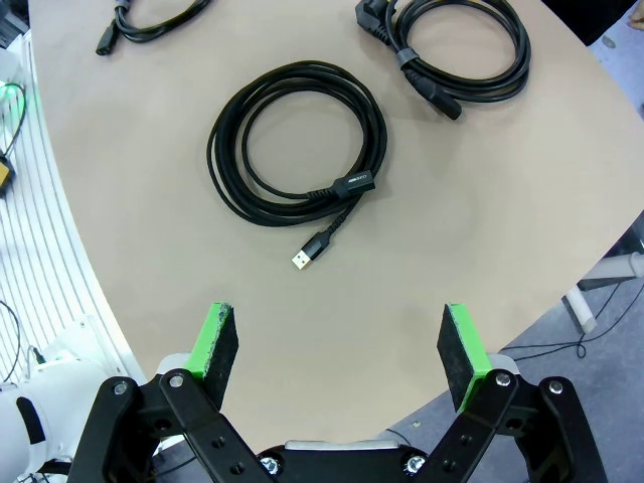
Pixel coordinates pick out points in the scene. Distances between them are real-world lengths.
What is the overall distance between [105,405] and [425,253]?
0.869 ft

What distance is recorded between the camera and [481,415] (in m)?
0.077

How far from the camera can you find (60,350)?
0.473 meters

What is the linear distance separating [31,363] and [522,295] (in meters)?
0.764

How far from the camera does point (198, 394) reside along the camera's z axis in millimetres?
85

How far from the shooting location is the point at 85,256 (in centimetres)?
49.9

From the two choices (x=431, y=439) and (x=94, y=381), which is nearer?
(x=94, y=381)

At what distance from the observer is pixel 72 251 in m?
0.504

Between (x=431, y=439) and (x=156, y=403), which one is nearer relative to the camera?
(x=156, y=403)

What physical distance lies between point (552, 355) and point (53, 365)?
1379 millimetres

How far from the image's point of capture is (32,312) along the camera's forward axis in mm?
505

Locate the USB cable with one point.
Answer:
[347, 186]

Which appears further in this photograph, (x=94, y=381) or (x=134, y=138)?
(x=94, y=381)

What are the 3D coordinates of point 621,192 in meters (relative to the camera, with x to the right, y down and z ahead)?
(0.302, -0.056, 0.278)

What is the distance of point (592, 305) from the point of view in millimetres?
1056

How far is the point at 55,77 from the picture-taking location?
1.240 ft

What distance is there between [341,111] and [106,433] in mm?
309

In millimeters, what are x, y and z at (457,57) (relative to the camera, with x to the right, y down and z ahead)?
(132, -188, 310)
